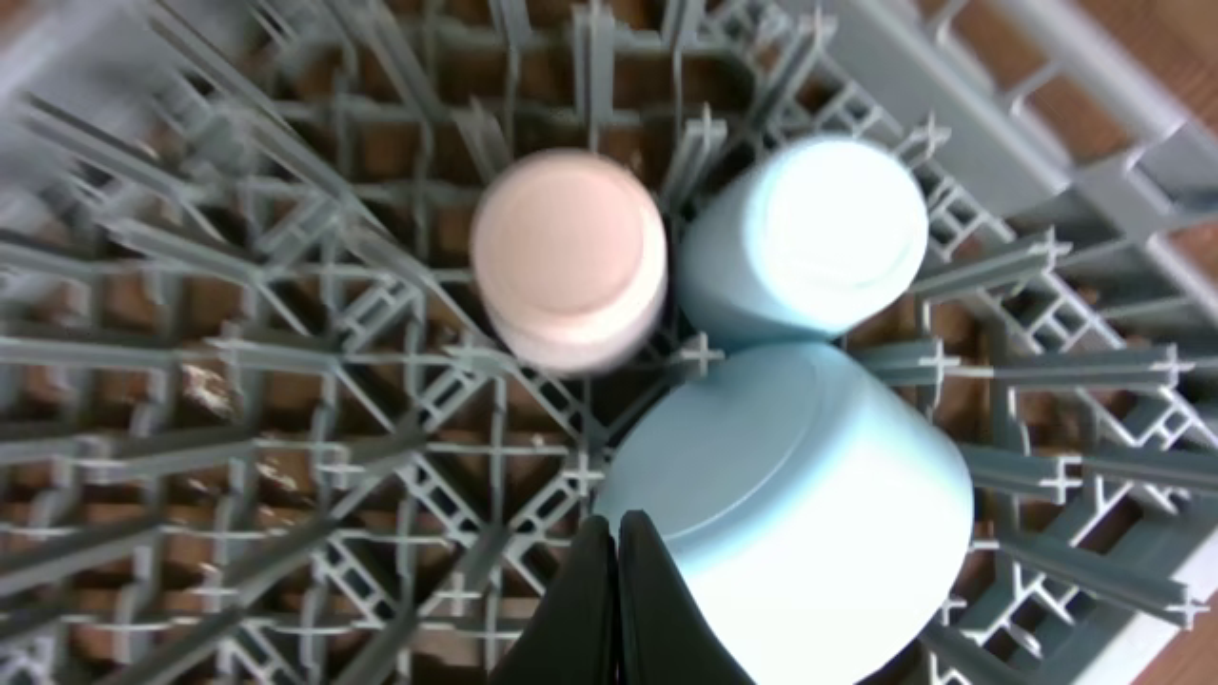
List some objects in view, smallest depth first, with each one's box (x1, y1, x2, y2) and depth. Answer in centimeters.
light blue cup: [596, 342, 972, 685], 14.9 cm
light blue cup: [676, 137, 929, 350], 18.1 cm
white plastic cup: [470, 150, 666, 375], 18.2 cm
gray dish rack: [0, 0, 1218, 685], 27.8 cm

